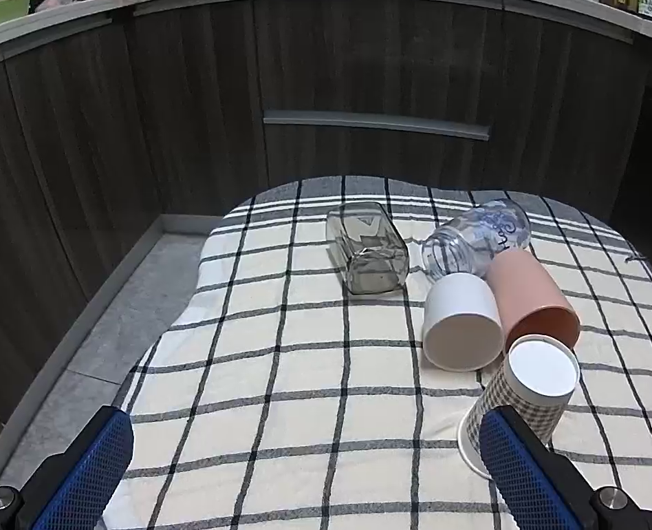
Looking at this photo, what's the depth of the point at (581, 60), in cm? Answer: 81.2
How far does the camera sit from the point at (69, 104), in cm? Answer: 80.7
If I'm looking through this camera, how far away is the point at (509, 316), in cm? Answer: 32.5
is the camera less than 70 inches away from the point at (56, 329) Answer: Yes.
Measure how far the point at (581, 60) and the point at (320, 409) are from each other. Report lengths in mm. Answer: 1018
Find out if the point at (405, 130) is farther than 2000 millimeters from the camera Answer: No.
